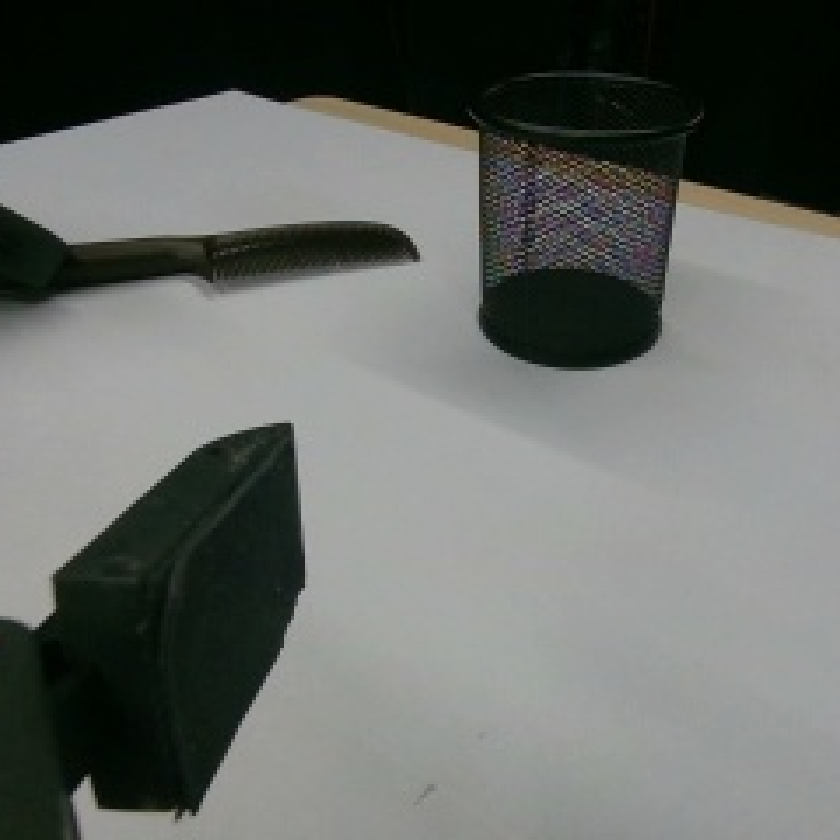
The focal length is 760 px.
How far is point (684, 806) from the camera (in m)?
0.176
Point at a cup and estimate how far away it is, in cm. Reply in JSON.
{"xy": [582, 218], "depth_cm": 28.2}
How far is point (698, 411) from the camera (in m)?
0.300
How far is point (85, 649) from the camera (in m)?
0.062
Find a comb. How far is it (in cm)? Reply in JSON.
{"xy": [257, 250], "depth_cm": 37.5}
